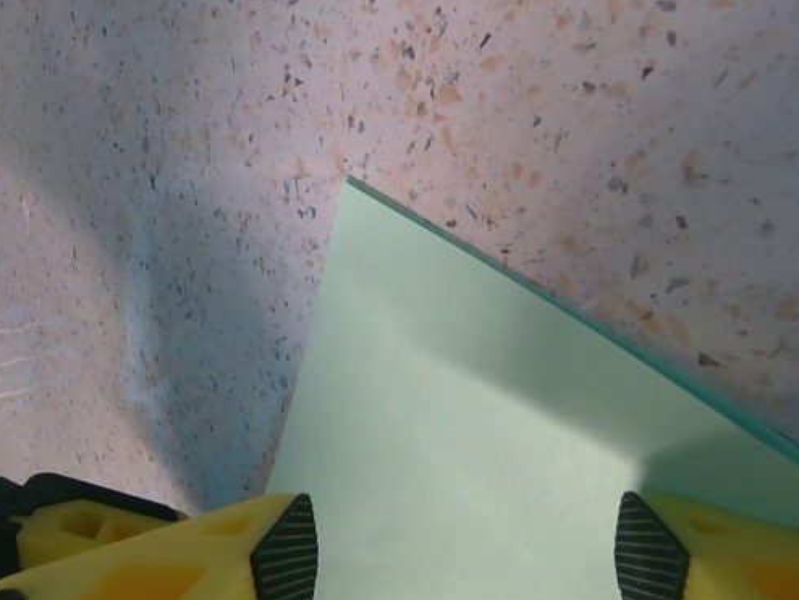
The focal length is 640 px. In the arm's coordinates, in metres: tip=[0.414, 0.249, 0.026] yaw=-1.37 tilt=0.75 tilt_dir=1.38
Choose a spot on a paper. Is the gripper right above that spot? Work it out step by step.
Paper: at (473, 430)
Going straight down, the gripper lands at: (535, 481)
Gap right in the picture ≈ -0.013 m
Gap up in the picture ≈ 0.005 m
Picture right, in the arm's axes = (cos(yaw), sin(yaw)) = (cos(-1.37), sin(-1.37)) = (0.199, -0.980)
Picture up, in the arm's axes = (-sin(yaw), cos(yaw)) = (0.980, 0.199)
Move = gap right * picture right + gap up * picture up = -0.013 * (0.199, -0.980) + 0.005 * (0.980, 0.199) = (0.002, 0.014) m
Target = tip + move = (0.414, 0.249) + (0.002, 0.014) = (0.416, 0.263) m
Length of the move = sqrt(0.002^2 + 0.014^2) = 0.014 m
Lined up (within 0.02 m)? 0.014 < 0.02, so yes
